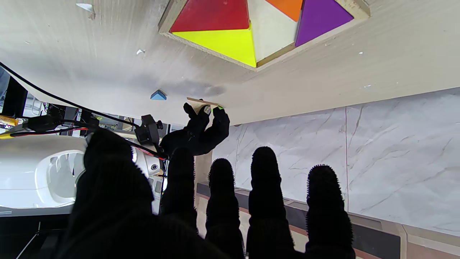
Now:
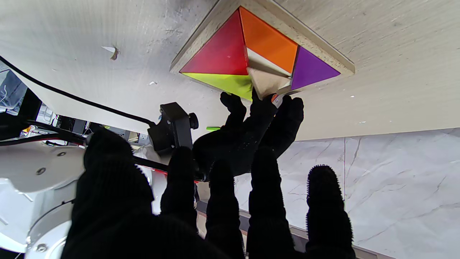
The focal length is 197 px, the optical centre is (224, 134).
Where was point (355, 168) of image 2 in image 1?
[357, 137]
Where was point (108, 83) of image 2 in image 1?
[91, 56]
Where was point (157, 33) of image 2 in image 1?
out of view
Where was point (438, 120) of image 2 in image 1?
[449, 77]
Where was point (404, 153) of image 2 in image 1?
[408, 118]
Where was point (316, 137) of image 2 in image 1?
[316, 108]
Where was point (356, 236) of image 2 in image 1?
[359, 205]
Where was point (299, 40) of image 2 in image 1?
out of view
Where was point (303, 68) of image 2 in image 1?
[312, 15]
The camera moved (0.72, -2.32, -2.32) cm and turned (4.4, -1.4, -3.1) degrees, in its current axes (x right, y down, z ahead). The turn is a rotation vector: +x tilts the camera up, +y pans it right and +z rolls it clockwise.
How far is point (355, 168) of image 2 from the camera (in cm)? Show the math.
Match in image 1: (357, 137)
Lens distortion: small
Corrected for the turn = (357, 137) rotated by (-4.4, 1.4, 3.1) degrees = (364, 160)
Disparity in x = 364 − 355 = 9 px, too small to triangulate
Depth by eye ≈ 52.0 cm
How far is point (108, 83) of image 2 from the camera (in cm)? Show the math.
Match in image 1: (91, 56)
Lens distortion: small
Corrected for the turn = (91, 56) rotated by (-4.4, 1.4, 3.1) degrees = (105, 67)
Disparity in y = 67 − 83 = -16 px
Pixels from centre = 67 − 134 = -67 px
Depth = (focal length × move down − pixels from centre × move ahead) ÷ disparity = (197 × (-2.32) − (-67) × (-2.32)) ÷ (-16) = (-457.04 − 155.44) ÷ (-16) = -612.48 ÷ (-16) = 38.3 cm
